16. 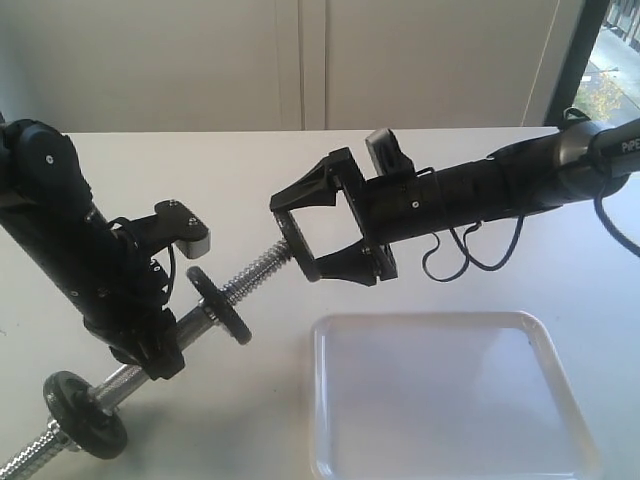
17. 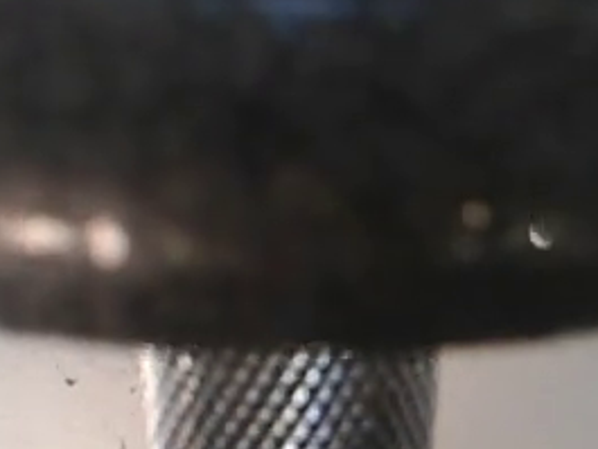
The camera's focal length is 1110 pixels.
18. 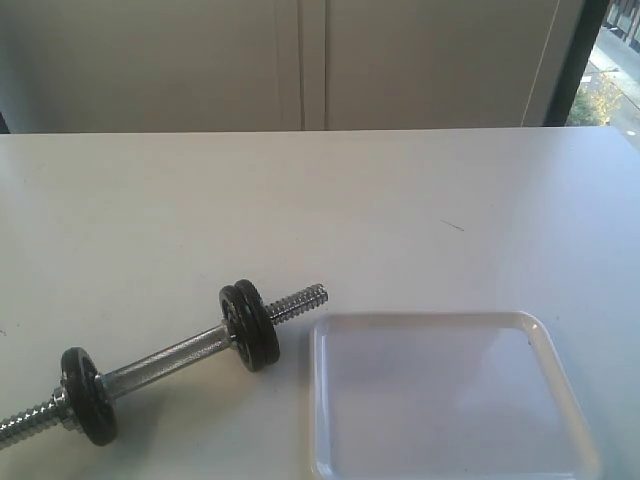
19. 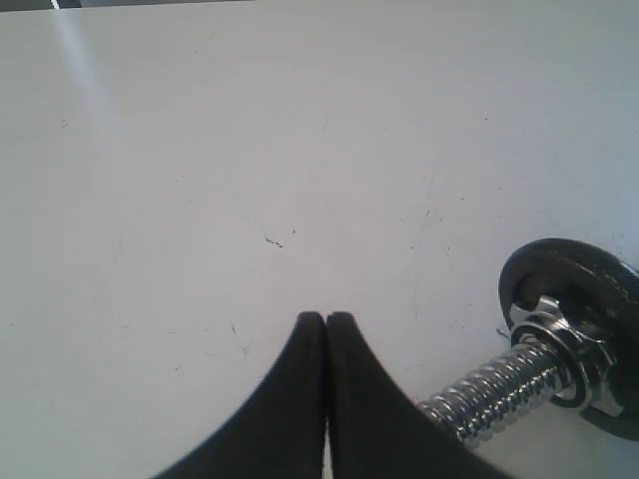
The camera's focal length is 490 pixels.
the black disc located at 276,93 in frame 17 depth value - 2.3 in
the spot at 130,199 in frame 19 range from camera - 14.0 in
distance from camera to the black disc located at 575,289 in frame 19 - 7.8 in
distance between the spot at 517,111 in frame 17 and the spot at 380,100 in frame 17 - 0.3 in
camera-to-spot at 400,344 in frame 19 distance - 10.1 in
